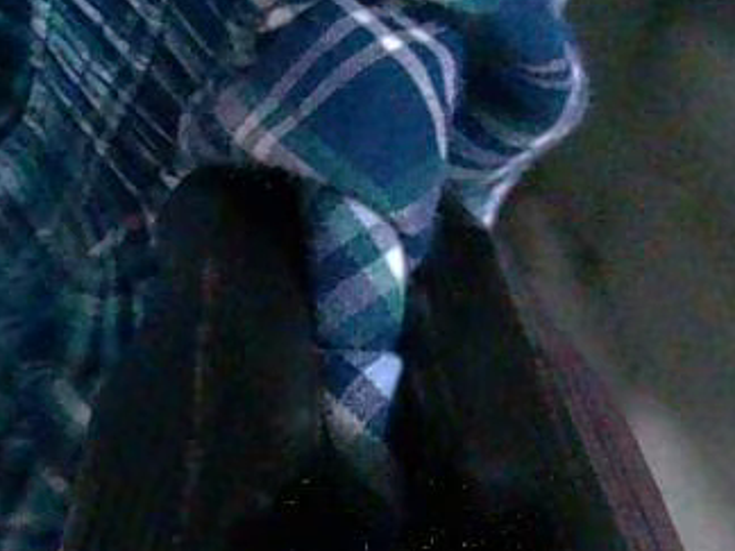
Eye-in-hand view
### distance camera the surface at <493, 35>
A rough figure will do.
0.08 meters

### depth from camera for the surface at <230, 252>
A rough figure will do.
0.07 meters

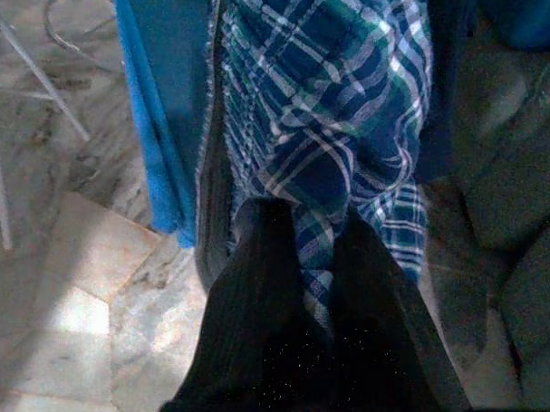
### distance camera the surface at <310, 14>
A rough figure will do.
0.07 meters

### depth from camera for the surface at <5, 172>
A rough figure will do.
1.01 meters

